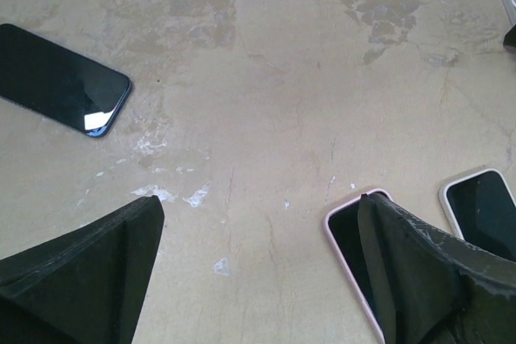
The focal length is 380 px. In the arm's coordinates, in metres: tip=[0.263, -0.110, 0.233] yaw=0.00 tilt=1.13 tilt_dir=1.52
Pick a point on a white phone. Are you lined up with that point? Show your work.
White phone: pixel (479, 205)
Going straight down, the gripper lands at: (248, 232)
Error right in the image ≈ 0.240 m
Error up in the image ≈ 0.028 m
Image right, in the arm's axes = (cos(yaw), sin(yaw)) = (cos(0.00), sin(0.00)) = (1.000, 0.000)
Image up, in the arm's axes = (-sin(yaw), cos(yaw)) = (0.000, 1.000)
Move = error right * image right + error up * image up = 0.240 * (1.000, 0.000) + 0.028 * (0.000, 1.000) = (0.240, 0.028) m
New position = tip + move = (0.263, -0.110) + (0.240, 0.028) = (0.503, -0.082) m
Distance to move = sqrt(0.240^2 + 0.028^2) = 0.242 m
Lined up (within 0.02 m)? 0.242 >= 0.02, so no
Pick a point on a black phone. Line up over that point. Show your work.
Black phone: pixel (23, 68)
Going straight down, the gripper lands at: (248, 232)
Error right in the image ≈ -0.227 m
Error up in the image ≈ 0.155 m
Image right, in the arm's axes = (cos(yaw), sin(yaw)) = (cos(0.00), sin(0.00)) = (1.000, 0.000)
Image up, in the arm's axes = (-sin(yaw), cos(yaw)) = (0.000, 1.000)
Move = error right * image right + error up * image up = -0.227 * (1.000, 0.000) + 0.155 * (0.000, 1.000) = (-0.227, 0.155) m
New position = tip + move = (0.263, -0.110) + (-0.227, 0.155) = (0.036, 0.045) m
Distance to move = sqrt((-0.227)^2 + 0.155^2) = 0.275 m
Lined up before moving (within 0.02 m)? 0.275 >= 0.02, so no
